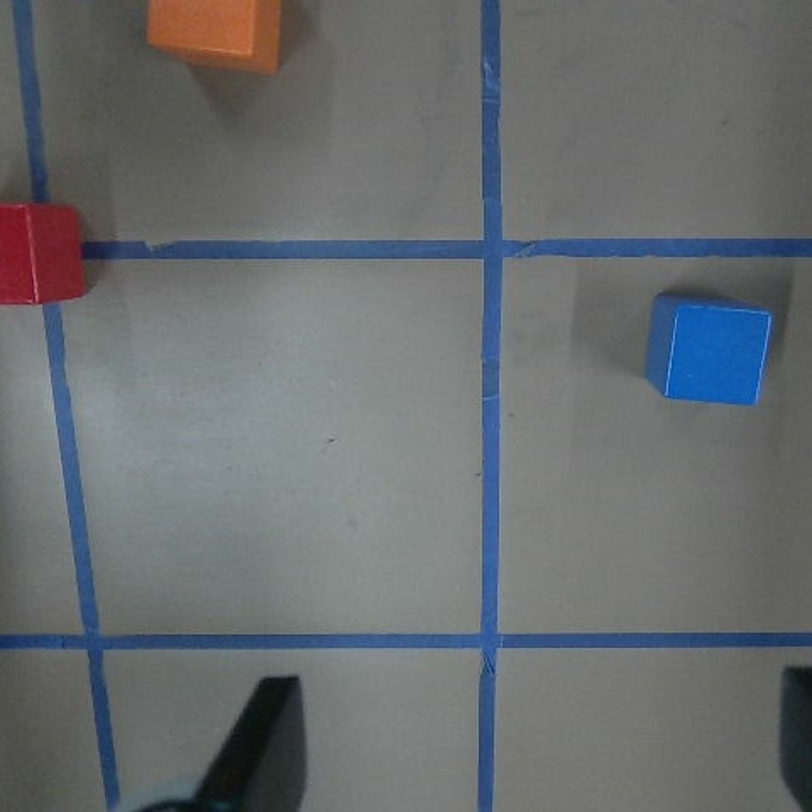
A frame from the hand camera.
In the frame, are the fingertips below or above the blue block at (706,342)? The fingertips appear below the blue block at (706,342) in the frame.
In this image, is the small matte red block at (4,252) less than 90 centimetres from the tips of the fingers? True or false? true
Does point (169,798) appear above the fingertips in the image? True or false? False.
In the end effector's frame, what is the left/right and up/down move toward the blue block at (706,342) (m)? Move the gripper 0.102 metres right and 0.063 metres up.
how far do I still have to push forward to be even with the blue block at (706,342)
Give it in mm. 247 millimetres forward.
